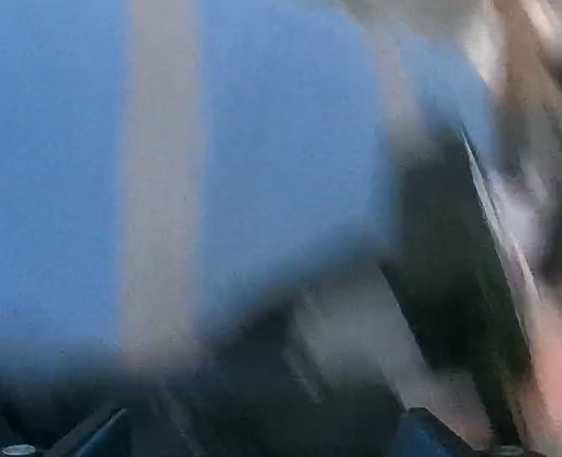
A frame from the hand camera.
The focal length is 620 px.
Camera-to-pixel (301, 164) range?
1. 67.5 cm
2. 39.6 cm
2. 39.6 cm
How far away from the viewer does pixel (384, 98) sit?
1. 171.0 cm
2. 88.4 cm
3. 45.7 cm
3. 45.7 cm
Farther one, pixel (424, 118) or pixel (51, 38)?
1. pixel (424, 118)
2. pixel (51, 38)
1. pixel (424, 118)
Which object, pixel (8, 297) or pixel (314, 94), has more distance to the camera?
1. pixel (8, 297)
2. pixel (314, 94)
2. pixel (314, 94)
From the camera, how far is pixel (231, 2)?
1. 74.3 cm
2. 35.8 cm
2. 35.8 cm
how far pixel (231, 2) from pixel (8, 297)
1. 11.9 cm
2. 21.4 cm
2. 21.4 cm
